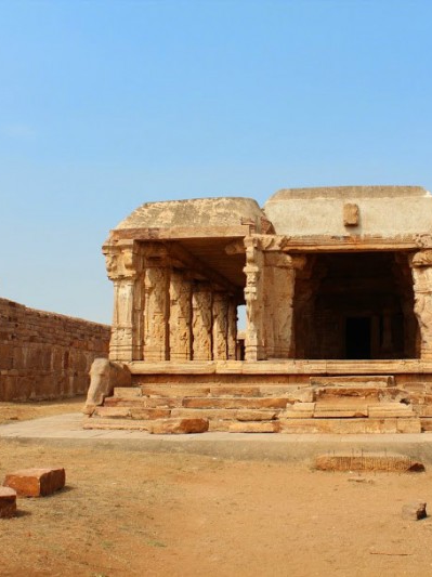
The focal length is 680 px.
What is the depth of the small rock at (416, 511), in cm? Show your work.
Endpoints: (402, 511), (427, 511)
Physical size ≈ 20.6 cm
Size in the image = 427 - 402 = 25 px
Distance = focal length * physical size / size in the image = 680 * 20.6 / 25 = 560.3 cm
